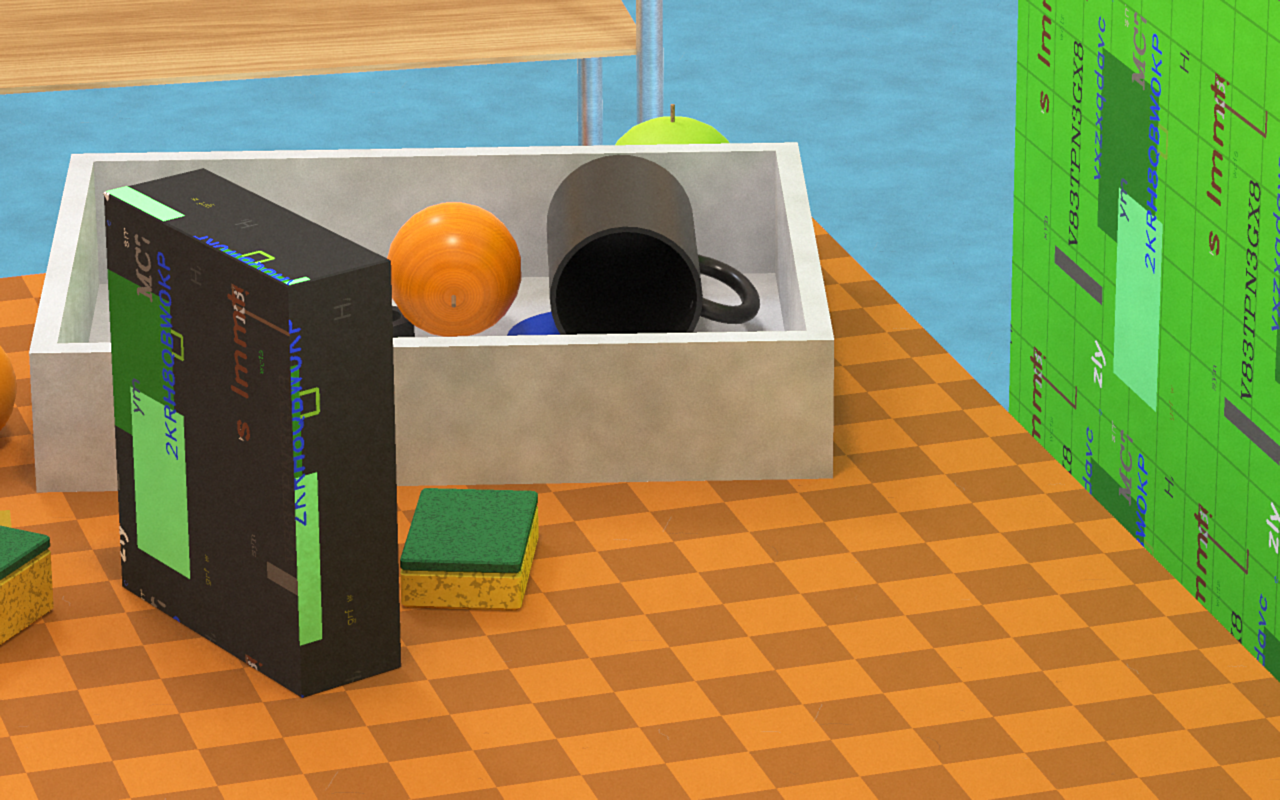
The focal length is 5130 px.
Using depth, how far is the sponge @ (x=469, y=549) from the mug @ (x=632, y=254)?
0.40 metres

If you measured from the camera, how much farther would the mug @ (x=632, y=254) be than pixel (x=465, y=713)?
0.47 metres

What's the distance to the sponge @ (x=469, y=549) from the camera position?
2.44 metres

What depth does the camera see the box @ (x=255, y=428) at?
2.33 metres

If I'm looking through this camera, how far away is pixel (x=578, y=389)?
2.56 metres

